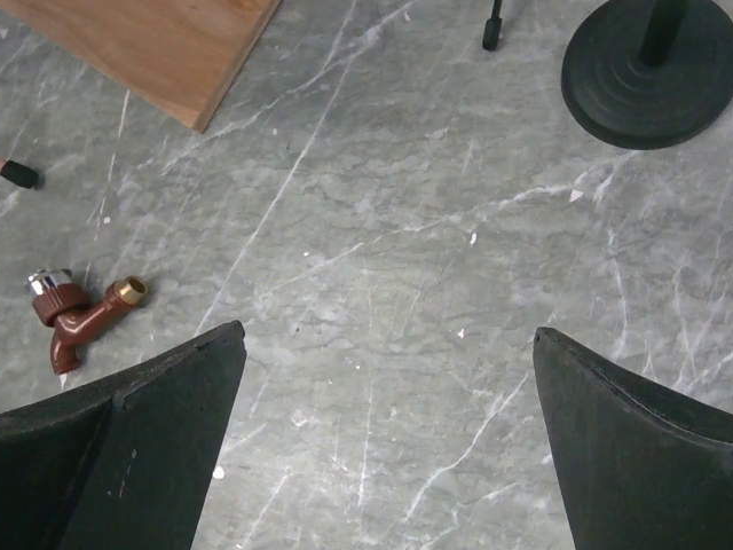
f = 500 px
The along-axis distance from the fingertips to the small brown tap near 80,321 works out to 14.9 cm.
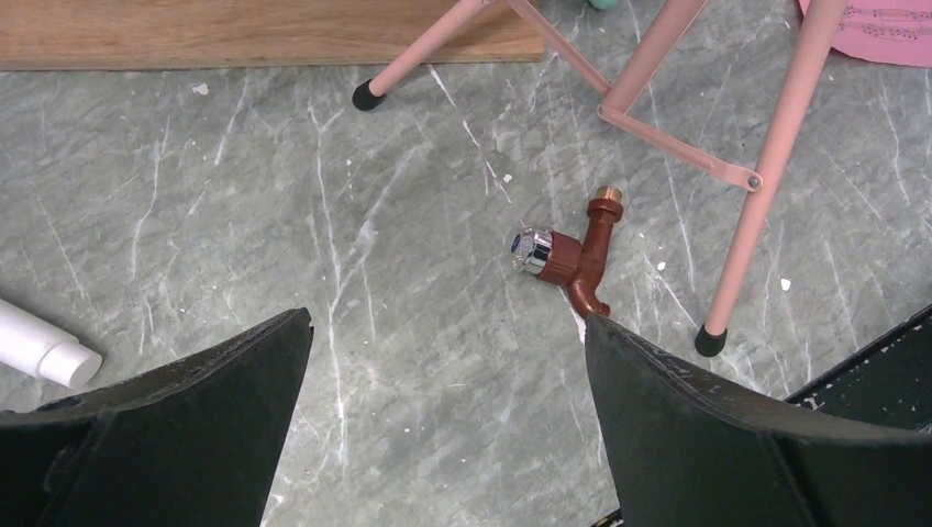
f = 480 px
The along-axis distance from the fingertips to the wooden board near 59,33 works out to 29.3 cm.
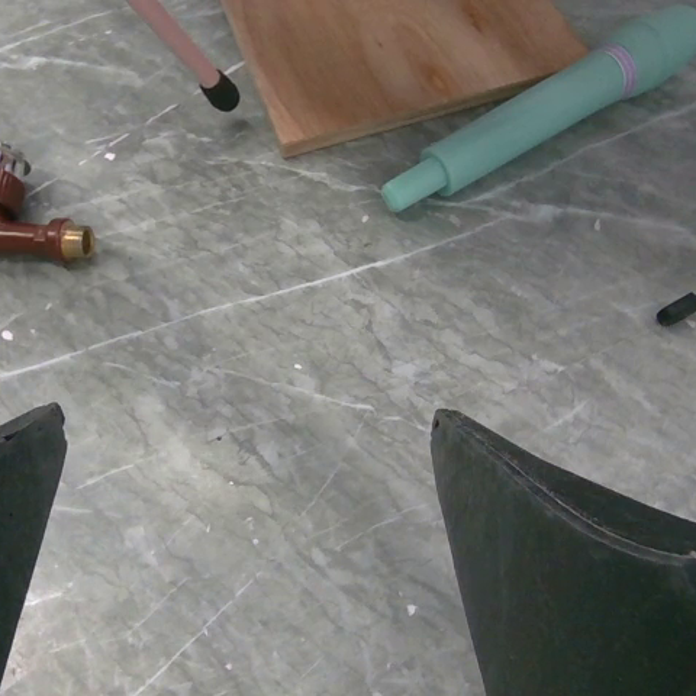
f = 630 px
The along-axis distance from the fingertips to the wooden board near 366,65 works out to 34.4 cm.
